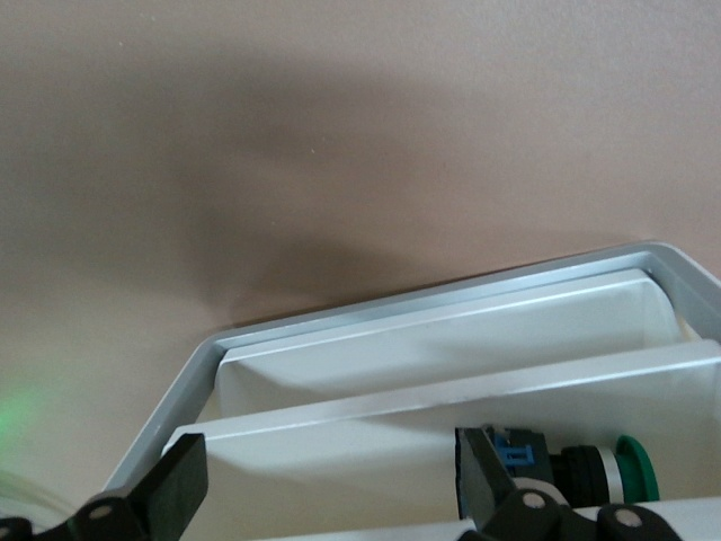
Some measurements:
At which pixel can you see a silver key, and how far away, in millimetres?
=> No silver key in view, so I can't say.
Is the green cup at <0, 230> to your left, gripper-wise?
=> No green cup in view, so I can't say.
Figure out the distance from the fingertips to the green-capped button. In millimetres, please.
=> 102 millimetres
